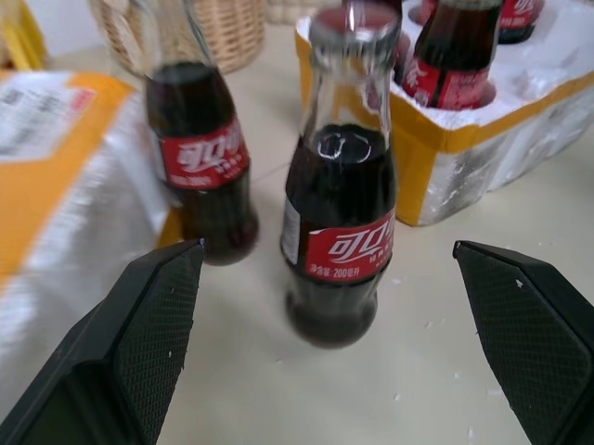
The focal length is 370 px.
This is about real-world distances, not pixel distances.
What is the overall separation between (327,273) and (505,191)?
0.738ft

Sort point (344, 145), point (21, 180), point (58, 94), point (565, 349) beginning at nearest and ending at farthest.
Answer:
point (565, 349) < point (344, 145) < point (21, 180) < point (58, 94)

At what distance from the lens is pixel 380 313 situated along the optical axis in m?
0.235

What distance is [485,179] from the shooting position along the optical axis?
0.276 meters

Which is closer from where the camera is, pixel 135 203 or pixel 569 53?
pixel 135 203

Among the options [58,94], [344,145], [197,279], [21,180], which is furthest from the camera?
[58,94]

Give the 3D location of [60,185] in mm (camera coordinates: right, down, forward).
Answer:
(-115, -19, 178)

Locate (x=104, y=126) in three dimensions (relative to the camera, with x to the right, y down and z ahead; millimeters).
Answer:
(-113, -58, 215)

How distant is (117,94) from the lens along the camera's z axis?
0.240 m

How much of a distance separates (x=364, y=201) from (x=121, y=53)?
0.431m

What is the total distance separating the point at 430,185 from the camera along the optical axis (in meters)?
0.248

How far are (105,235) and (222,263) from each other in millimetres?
95

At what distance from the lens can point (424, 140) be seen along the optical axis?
22.1 centimetres

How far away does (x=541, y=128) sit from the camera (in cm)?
28.5

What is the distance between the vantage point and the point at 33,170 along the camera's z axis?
186 mm

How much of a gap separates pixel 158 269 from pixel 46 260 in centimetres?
10.4

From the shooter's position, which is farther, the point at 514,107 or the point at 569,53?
the point at 569,53

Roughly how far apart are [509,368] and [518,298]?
0.053ft

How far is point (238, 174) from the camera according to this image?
0.735 ft

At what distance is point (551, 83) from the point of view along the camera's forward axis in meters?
0.238

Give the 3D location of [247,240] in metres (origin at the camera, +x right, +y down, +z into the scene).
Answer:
(-0.034, 0.012, 0.264)

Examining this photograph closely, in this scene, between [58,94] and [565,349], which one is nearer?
[565,349]

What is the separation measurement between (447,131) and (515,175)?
146 mm
